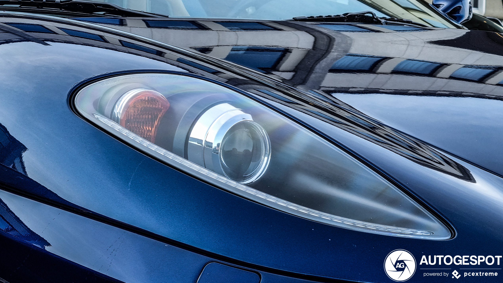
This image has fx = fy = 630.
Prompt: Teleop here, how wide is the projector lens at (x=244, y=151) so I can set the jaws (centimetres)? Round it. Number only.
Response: 7

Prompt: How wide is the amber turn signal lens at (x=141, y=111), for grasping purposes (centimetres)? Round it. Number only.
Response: 6

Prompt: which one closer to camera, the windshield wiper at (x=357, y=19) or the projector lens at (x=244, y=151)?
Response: projector lens

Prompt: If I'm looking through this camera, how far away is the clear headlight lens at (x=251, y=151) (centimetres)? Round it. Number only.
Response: 76

